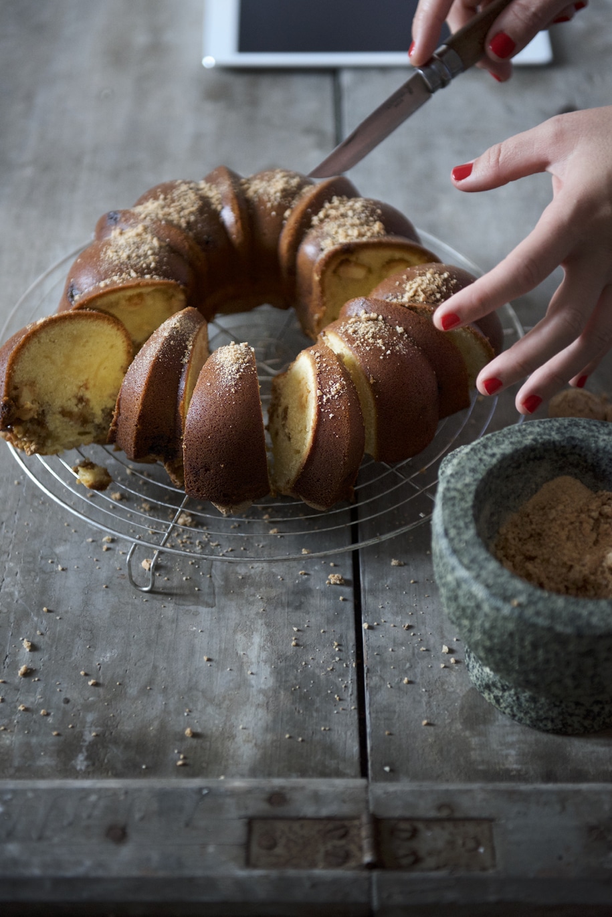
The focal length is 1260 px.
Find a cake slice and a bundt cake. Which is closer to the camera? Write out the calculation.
Cake slice: at (162, 392), depth ≈ 63.2 cm
Bundt cake: at (241, 249), depth ≈ 71.4 cm
Comparison: 63.2 < 71.4
Closer to the camera: cake slice
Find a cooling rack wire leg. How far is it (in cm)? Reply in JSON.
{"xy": [155, 554], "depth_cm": 65.5}
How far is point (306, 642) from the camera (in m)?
0.623
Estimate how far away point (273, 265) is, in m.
0.726
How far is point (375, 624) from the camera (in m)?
0.630
